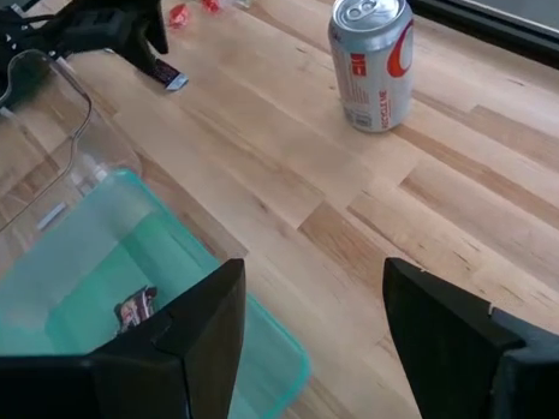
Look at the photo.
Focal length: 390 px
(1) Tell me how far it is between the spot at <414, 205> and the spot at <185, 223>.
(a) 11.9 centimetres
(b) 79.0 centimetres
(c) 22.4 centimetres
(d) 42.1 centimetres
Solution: c
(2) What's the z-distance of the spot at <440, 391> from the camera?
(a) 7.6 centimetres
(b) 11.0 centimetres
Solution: a
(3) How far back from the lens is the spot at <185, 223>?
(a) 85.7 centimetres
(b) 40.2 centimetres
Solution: b
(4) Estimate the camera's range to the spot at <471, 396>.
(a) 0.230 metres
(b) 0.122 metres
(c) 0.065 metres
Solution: c
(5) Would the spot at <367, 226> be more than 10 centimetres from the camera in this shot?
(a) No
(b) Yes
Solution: b
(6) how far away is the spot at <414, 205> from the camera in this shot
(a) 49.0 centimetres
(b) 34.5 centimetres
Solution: b
